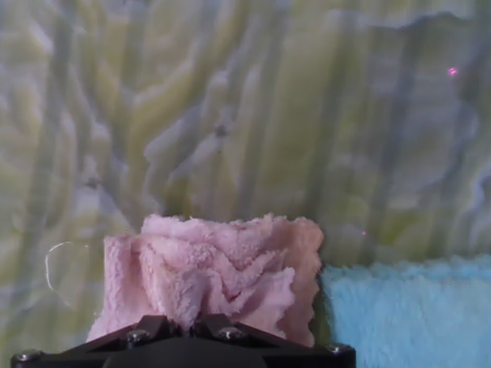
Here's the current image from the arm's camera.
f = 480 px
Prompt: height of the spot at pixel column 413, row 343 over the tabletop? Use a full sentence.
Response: The spot at pixel column 413, row 343 is 18 mm above the tabletop.

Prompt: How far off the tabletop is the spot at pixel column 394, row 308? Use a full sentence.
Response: Measured up from the tabletop, the spot at pixel column 394, row 308 is at 18 mm.

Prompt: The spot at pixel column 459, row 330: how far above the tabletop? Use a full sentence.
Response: Relative to the tabletop, the height of the spot at pixel column 459, row 330 is 17 mm.

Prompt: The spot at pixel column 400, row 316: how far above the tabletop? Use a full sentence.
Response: Measured up from the tabletop, the spot at pixel column 400, row 316 is at 18 mm.

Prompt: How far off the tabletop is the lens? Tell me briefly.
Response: The camera is 283 mm above the tabletop.

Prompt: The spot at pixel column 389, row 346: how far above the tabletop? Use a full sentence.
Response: The spot at pixel column 389, row 346 is 19 mm above the tabletop.

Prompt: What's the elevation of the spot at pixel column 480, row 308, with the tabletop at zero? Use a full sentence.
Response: Measured up from the tabletop, the spot at pixel column 480, row 308 is at 17 mm.

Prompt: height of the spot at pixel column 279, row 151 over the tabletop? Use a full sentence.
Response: Measured up from the tabletop, the spot at pixel column 279, row 151 is at 0 mm.

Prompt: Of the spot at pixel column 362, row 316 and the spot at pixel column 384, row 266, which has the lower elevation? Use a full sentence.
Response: Of the spot at pixel column 362, row 316 and the spot at pixel column 384, row 266, the spot at pixel column 384, row 266 is lower.

